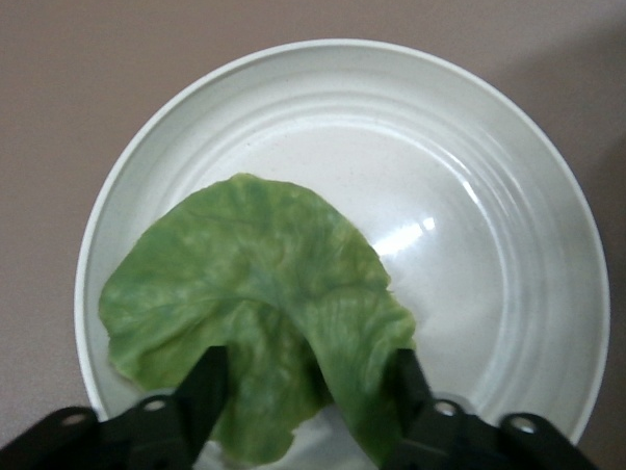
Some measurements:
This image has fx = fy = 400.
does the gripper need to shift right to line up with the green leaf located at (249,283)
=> No.
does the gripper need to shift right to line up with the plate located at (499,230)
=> Yes.
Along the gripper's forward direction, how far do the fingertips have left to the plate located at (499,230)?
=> About 0.6 in.
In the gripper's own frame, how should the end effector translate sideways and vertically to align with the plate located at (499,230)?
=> Right by 3.2 in / up by 2.3 in.
